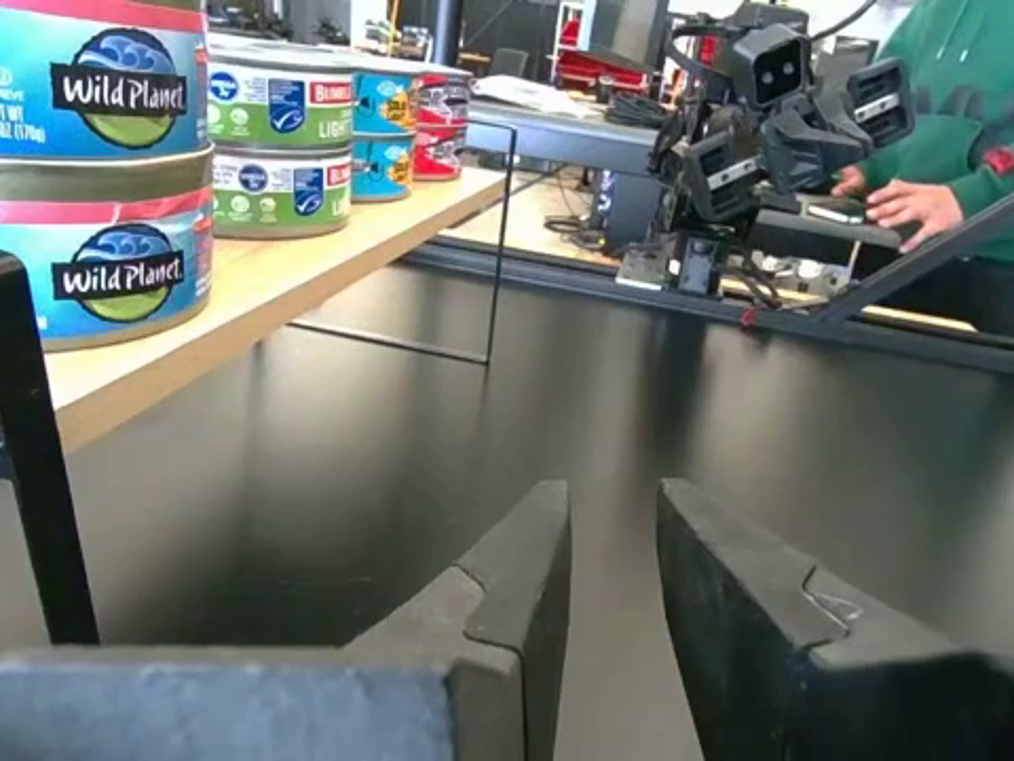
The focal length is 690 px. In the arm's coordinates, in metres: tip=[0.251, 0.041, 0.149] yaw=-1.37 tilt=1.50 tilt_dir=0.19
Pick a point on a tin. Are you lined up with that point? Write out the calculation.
Tin: at (282, 189)
Spot straight below the gripper: below the picture
Error right in the picture ≈ -0.116 m
Error up in the picture ≈ 0.177 m
Picture right, in the arm's axes = (cos(yaw), sin(yaw)) = (cos(-1.37), sin(-1.37)) = (0.199, -0.980)
Picture up, in the arm's axes = (-sin(yaw), cos(yaw)) = (0.980, 0.199)
Move = error right × picture right + error up × picture up = -0.116 × (0.199, -0.980) + 0.177 × (0.980, 0.199) = (0.150, 0.149) m
Goal = tip + move = (0.251, 0.041) + (0.150, 0.149) = (0.401, 0.190) m
Distance to move = √(0.150² + 0.149²) = 0.211 m
Lined up (within 0.02 m)? 0.211 ≥ 0.02, so no
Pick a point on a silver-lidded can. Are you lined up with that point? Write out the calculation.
Silver-lidded can: at (104, 223)
Spot straight below the gripper: below the picture
Error right in the picture ≈ -0.120 m
Error up in the picture ≈ 0.069 m
Picture right, in the arm's axes = (cos(yaw), sin(yaw)) = (cos(-1.37), sin(-1.37)) = (0.199, -0.980)
Picture up, in the arm's axes = (-sin(yaw), cos(yaw)) = (0.980, 0.199)
Move = error right × picture right + error up × picture up = -0.120 × (0.199, -0.980) + 0.069 × (0.980, 0.199) = (0.044, 0.131) m
Goal = tip + move = (0.251, 0.041) + (0.044, 0.131) = (0.295, 0.172) m
Distance to move = √(0.044² + 0.131²) = 0.138 m
Lined up (within 0.02 m)? 0.138 ≥ 0.02, so no
